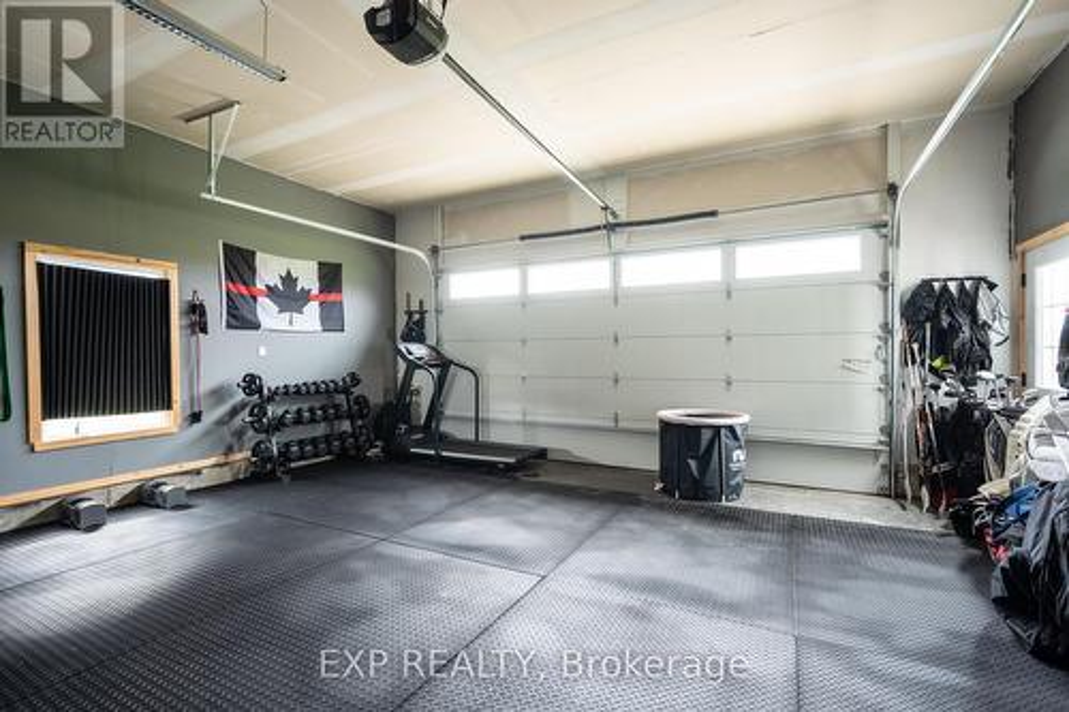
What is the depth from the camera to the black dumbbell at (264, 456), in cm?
540.2
